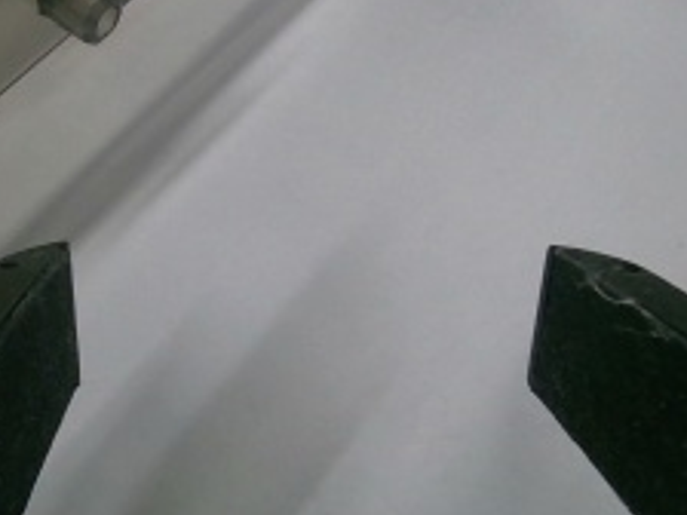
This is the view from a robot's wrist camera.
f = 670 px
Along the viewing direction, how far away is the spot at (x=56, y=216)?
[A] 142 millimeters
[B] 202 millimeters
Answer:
[A] 142 millimeters
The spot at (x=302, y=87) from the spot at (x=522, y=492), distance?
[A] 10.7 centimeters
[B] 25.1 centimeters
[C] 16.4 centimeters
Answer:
[A] 10.7 centimeters
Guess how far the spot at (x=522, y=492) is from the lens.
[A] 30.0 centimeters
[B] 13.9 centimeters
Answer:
[B] 13.9 centimeters
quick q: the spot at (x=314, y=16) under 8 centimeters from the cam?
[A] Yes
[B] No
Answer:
[B] No
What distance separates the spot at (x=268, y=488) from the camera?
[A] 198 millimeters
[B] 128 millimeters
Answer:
[B] 128 millimeters
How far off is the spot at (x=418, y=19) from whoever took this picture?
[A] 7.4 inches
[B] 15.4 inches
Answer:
[A] 7.4 inches
